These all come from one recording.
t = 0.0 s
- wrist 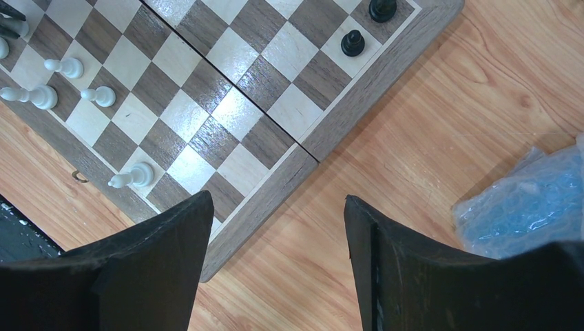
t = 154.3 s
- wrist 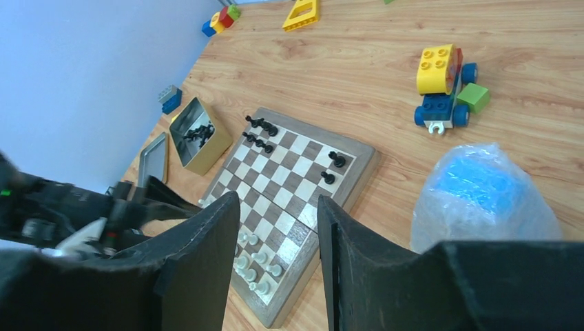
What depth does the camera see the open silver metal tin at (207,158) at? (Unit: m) 0.647 m
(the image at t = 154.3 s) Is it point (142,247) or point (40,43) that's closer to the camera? point (142,247)
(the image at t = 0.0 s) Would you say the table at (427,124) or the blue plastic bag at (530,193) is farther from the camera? the table
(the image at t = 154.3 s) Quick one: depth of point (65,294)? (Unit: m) 0.040 m
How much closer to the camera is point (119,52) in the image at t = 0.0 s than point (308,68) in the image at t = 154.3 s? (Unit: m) 0.384 m
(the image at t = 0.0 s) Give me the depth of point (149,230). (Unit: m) 0.093 m
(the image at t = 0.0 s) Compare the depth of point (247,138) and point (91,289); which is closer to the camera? point (91,289)
